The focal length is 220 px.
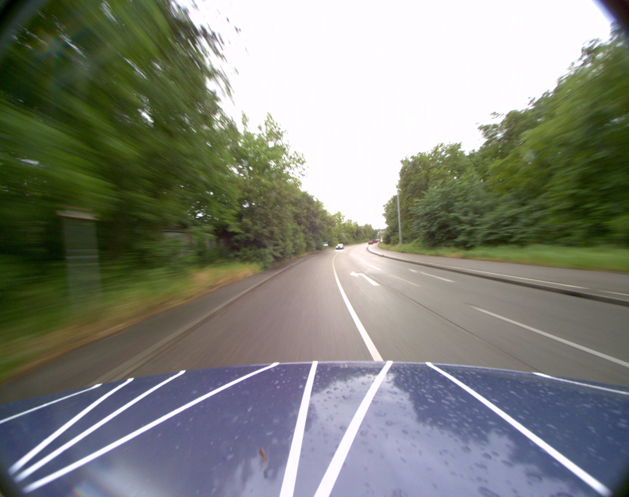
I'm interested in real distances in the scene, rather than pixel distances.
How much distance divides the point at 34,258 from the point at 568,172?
74.1ft

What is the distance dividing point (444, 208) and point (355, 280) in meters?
16.1

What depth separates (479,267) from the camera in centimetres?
1174

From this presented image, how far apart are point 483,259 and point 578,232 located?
174 inches

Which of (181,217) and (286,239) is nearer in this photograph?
(181,217)

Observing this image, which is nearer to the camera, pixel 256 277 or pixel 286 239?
pixel 256 277

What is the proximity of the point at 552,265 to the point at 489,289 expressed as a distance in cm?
477

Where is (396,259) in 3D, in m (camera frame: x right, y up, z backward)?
(7.74, -0.77, -21.13)

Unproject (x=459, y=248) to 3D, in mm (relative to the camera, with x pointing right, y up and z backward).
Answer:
(13629, 274, -20927)

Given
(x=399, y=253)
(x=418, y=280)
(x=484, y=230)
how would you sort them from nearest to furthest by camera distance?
(x=418, y=280), (x=484, y=230), (x=399, y=253)

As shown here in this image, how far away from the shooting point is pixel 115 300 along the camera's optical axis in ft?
16.4

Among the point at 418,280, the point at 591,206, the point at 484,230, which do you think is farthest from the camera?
the point at 484,230

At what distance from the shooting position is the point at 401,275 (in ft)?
38.4

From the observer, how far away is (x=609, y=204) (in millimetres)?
10946

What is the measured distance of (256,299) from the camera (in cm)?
728

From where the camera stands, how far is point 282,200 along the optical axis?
49.7ft

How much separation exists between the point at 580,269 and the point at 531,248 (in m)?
5.45

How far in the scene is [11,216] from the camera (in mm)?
4042

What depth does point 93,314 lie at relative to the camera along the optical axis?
4066 millimetres

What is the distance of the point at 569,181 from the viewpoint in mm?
11833

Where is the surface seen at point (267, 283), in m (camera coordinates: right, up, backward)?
(-2.23, -1.51, -10.29)

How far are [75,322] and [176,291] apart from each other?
287 cm

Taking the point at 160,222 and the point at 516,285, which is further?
the point at 516,285
